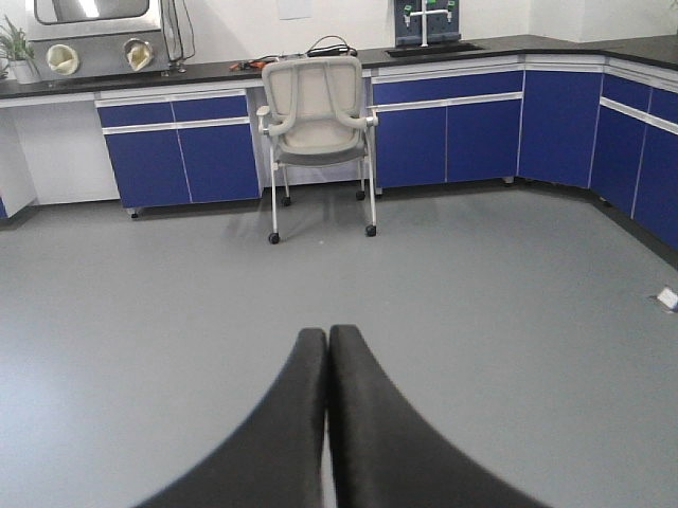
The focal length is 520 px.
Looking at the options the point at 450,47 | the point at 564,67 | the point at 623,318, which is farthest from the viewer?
the point at 450,47

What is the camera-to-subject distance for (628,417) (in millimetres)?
1388

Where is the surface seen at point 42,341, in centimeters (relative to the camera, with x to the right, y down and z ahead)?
(-104.7, 41.4, 193.1)

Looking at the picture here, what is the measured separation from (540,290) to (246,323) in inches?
43.88

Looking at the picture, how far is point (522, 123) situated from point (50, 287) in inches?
96.79

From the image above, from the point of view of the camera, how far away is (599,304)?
1.862m

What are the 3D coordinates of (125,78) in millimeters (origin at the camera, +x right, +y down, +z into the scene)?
(-1046, -787, 2723)

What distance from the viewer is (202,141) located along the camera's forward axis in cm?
276.9

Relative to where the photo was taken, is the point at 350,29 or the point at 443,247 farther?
the point at 350,29

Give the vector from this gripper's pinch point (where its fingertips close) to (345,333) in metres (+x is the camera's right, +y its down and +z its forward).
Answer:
(0.004, -0.008, -0.010)

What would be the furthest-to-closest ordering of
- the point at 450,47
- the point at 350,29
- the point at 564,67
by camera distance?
1. the point at 350,29
2. the point at 450,47
3. the point at 564,67

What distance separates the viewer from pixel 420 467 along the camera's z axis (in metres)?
0.065

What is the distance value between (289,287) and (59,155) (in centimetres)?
183.8

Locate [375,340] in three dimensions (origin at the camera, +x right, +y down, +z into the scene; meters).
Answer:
(0.168, 0.380, 1.782)

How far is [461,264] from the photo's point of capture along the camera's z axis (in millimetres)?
2213

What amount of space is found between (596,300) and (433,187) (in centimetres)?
132.6

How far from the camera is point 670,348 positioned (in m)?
1.617

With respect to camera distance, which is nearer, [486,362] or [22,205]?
[486,362]

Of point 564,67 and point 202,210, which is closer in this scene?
point 564,67

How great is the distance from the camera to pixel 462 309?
75.03 inches

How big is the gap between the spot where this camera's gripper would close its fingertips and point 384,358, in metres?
1.627

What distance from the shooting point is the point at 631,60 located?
219.8 centimetres

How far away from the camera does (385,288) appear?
2084 mm

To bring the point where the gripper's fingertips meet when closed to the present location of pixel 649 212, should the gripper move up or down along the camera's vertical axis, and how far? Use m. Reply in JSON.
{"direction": "up", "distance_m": 0.102}

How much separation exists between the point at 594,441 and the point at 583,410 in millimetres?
112

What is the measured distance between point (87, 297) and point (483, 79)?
216.0 cm

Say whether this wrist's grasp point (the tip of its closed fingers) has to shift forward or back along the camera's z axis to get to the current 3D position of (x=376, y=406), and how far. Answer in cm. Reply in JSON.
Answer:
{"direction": "back", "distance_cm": 3.9}
